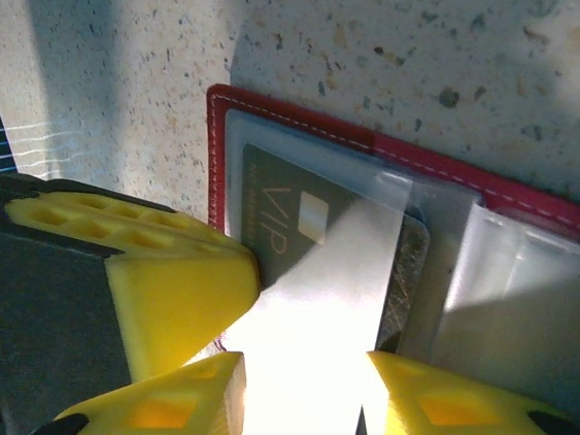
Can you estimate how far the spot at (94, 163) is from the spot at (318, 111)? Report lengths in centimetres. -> 19.7
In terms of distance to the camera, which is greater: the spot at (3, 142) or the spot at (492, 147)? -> spot at (3, 142)
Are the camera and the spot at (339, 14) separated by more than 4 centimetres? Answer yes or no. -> Yes.
